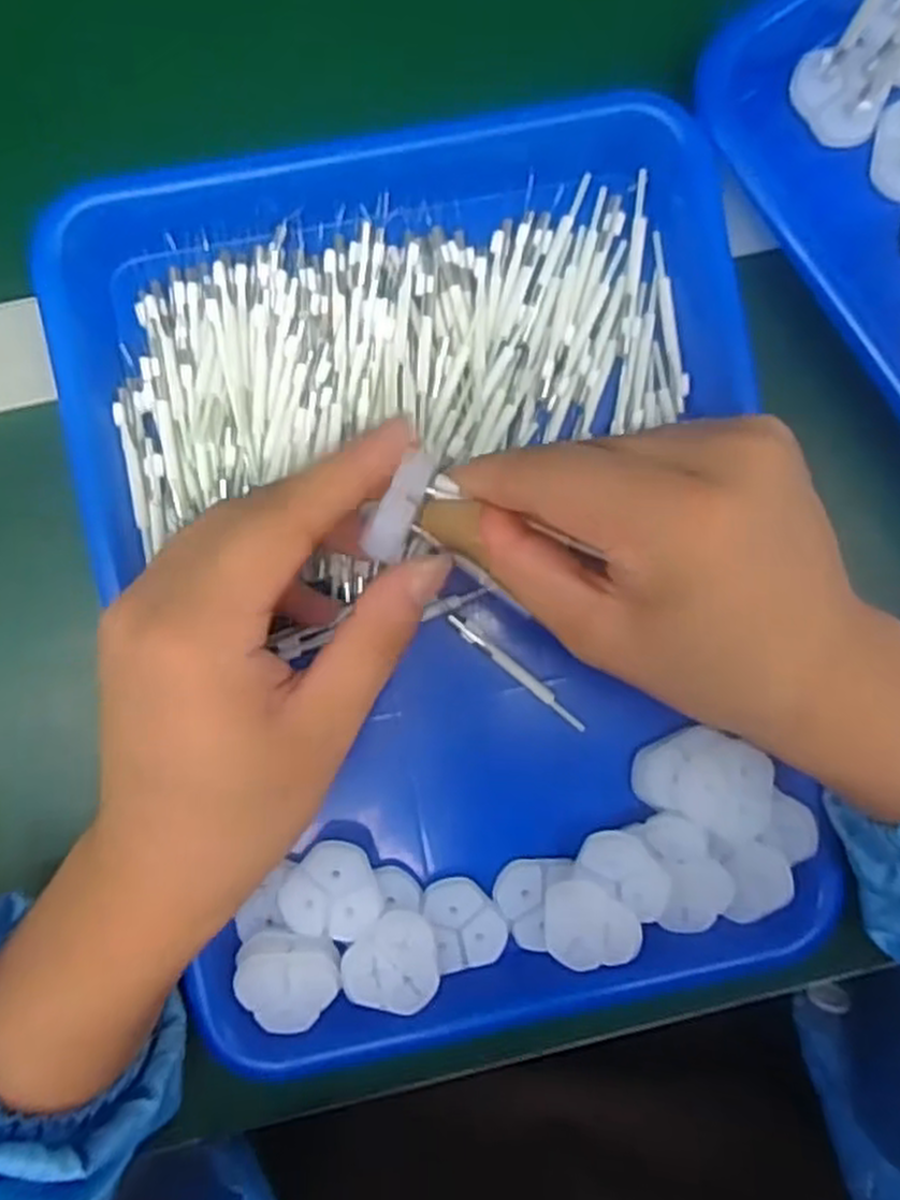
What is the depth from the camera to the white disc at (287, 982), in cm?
31.6
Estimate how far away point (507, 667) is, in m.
0.33
